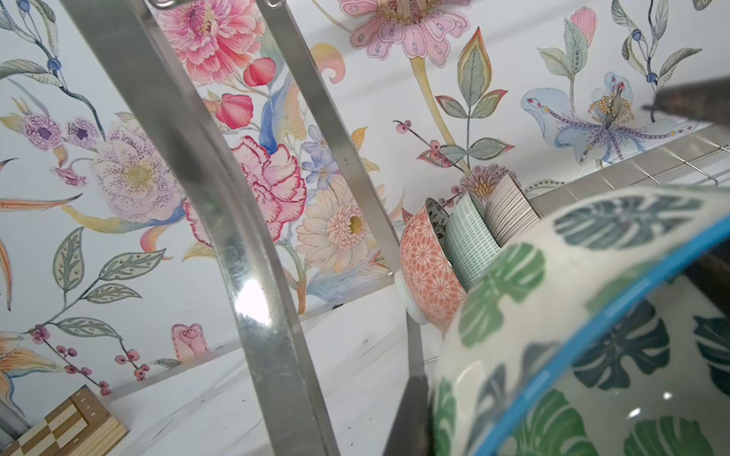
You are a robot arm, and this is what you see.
1. Looking at this photo, what's the depth of the spot at pixel (90, 243)?
Close to 57.2cm.
2. Estimate how far from the lens the spot at pixel (189, 133) is.
It's 15.3cm away.
3. Please estimate how far the spot at pixel (348, 273) lies from the spot at pixel (144, 174).
Roughly 27.0cm.
4. How far off is the spot at pixel (143, 245) from the spot at pixel (90, 243)?
Somewhere around 6.0cm.
5. How far into the scene is the spot at pixel (322, 238), counting from the camera?
Approximately 55.2cm.
6. i need the depth for the spot at pixel (348, 273)
About 56.8cm.
7. Checking: how far is the spot at pixel (143, 245) from my camera right now?
About 57.0cm.
